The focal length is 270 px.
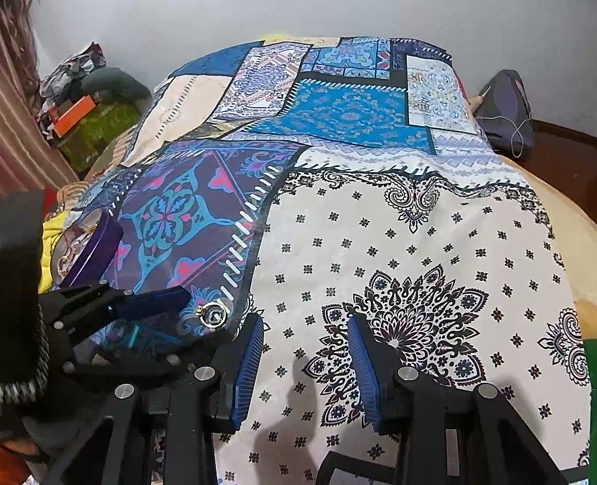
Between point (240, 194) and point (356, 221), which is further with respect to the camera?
point (240, 194)

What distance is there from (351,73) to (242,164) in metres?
0.400

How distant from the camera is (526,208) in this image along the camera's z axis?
0.469 ft

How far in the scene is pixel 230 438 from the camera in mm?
130

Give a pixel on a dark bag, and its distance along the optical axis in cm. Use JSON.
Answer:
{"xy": [505, 109], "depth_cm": 85.2}

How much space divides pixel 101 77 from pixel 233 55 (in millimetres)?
1162

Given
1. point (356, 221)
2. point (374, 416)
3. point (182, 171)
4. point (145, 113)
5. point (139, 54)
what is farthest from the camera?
point (139, 54)

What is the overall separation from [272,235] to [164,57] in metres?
1.644

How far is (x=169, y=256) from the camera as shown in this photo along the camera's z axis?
0.214 m

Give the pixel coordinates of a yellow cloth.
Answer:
(53, 228)

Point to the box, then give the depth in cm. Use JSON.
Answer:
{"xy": [91, 246], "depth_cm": 21.1}

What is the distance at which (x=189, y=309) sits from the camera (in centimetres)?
19.2

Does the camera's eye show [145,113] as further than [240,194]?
Yes

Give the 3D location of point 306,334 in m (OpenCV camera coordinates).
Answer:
(0.005, 0.059, 0.167)

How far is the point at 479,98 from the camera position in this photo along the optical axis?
956 mm

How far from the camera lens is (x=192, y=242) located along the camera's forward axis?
213mm

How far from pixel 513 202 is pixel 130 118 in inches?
76.30

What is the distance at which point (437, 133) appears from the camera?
348mm

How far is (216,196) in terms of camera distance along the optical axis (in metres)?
0.229

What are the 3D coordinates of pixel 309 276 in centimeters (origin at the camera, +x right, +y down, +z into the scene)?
(0.7, 2.3, 18.5)
